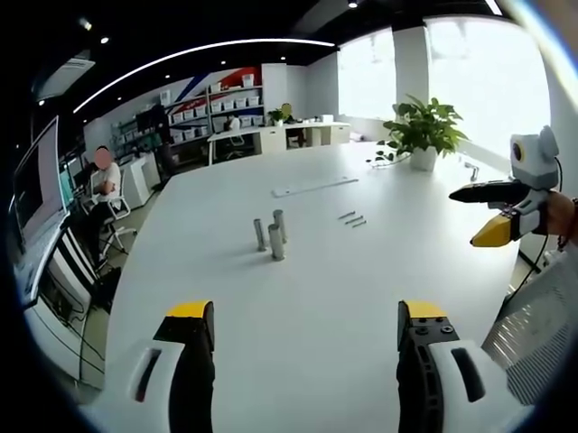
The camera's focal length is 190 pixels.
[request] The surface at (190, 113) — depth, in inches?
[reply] Approximately 151.9 inches.
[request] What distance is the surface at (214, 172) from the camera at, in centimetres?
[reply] Approximately 82.4 centimetres.
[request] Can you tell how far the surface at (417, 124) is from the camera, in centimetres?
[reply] Approximately 64.6 centimetres.
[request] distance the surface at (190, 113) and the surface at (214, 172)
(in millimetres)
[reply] Approximately 4720 millimetres.
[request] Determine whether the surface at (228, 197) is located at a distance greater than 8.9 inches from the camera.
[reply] Yes.
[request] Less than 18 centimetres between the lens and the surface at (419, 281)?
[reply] No.
